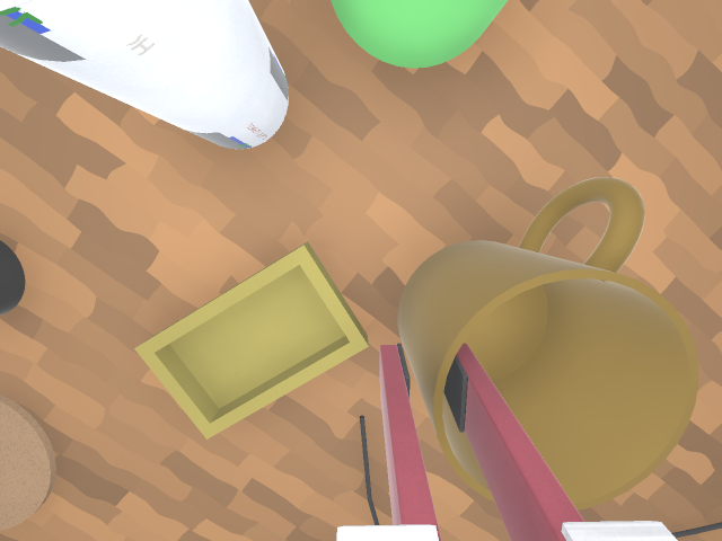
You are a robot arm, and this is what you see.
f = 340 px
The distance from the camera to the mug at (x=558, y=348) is 0.18 metres.
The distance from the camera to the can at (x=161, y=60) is 0.08 metres.
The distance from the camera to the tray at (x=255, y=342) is 0.19 metres.
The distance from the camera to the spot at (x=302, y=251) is 0.17 metres.
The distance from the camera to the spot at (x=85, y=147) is 0.17 metres.
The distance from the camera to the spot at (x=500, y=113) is 0.18 metres.
